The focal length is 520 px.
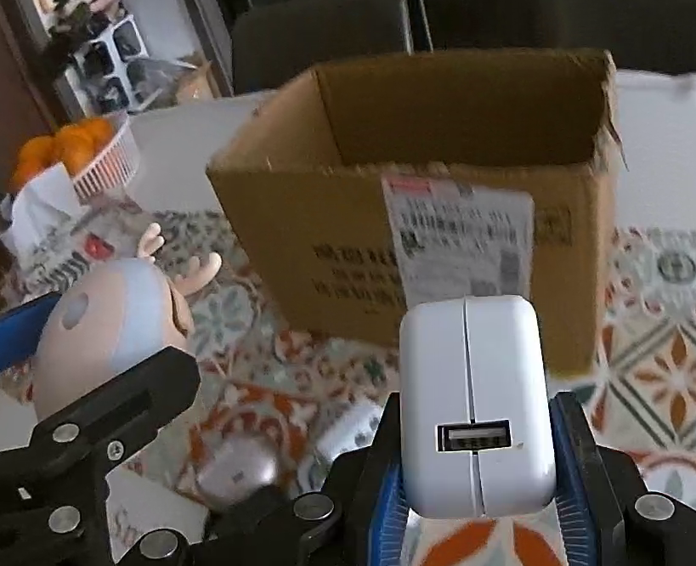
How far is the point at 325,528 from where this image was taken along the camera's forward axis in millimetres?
76

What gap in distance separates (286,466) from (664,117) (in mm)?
493

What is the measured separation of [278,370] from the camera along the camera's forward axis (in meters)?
0.395

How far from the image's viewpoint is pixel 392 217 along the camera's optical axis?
26.6 cm

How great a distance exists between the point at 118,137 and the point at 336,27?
1.218 ft

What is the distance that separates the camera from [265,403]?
1.237ft

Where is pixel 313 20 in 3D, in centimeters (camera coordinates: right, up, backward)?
(-7.6, 41.9, -77.7)

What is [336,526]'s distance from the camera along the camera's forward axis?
78 mm

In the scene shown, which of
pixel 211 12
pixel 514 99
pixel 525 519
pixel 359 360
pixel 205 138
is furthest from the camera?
pixel 211 12

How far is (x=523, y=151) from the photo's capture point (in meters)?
0.359

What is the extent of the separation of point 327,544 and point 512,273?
0.678ft

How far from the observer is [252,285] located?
47.2 centimetres

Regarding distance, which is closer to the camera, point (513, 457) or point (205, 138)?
point (513, 457)

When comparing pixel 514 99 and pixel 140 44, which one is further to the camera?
pixel 140 44

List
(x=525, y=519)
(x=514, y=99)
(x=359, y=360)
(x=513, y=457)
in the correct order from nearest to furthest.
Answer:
(x=513, y=457) → (x=525, y=519) → (x=514, y=99) → (x=359, y=360)

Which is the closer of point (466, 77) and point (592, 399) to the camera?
point (592, 399)

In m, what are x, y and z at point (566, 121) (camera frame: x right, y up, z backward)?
(0.147, 0.113, -0.326)

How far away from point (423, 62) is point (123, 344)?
29.3 centimetres

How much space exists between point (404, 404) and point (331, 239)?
0.210 m

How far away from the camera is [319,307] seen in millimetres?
365

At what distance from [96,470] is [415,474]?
2.83 inches

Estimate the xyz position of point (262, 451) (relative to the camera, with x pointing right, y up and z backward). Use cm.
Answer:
(-5.8, -10.5, -31.9)

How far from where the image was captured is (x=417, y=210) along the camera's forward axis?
0.254 metres
